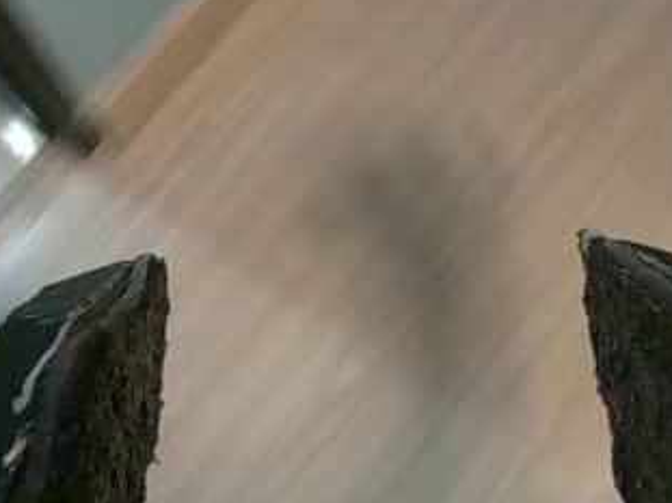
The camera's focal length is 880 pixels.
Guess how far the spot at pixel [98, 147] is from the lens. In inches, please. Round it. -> About 31 inches from the camera.
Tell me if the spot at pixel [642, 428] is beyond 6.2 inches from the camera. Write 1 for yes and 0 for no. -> 0
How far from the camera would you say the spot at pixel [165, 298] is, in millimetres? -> It's 111 millimetres away.
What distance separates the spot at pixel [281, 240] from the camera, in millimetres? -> Approximately 743 millimetres.
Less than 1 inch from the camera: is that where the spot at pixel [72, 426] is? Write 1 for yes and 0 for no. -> 0
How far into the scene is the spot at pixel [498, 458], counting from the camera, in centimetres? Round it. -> 65 centimetres or so.
